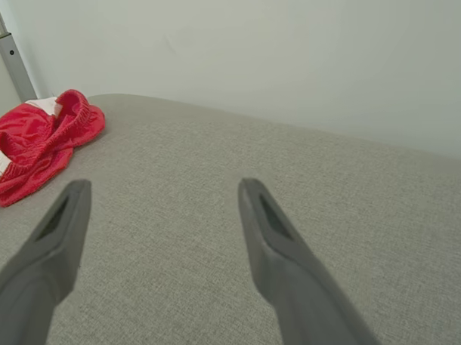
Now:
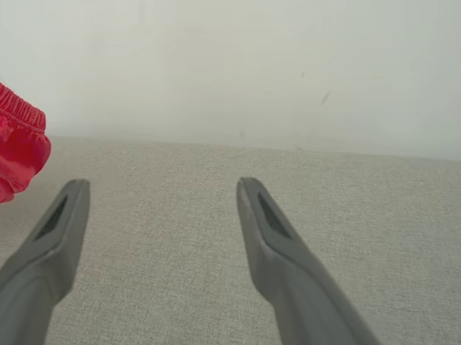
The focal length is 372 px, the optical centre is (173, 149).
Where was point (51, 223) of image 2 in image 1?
on the gripper
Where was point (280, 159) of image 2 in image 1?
out of view
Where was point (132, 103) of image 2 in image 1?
[318, 84]
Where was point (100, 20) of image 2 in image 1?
out of view
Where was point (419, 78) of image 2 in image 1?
out of view
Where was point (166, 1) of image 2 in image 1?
out of view
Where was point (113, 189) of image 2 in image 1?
[323, 199]
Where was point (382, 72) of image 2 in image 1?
out of view
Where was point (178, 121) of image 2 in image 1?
[377, 115]
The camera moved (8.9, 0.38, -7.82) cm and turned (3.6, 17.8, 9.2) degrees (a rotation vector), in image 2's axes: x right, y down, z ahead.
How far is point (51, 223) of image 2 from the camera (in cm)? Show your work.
In image 1: it moves with the camera, so can't triangulate
Depth ≈ 8.9 cm
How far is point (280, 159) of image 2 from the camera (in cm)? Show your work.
In image 1: out of view, so can't triangulate
Depth ≈ 40.0 cm
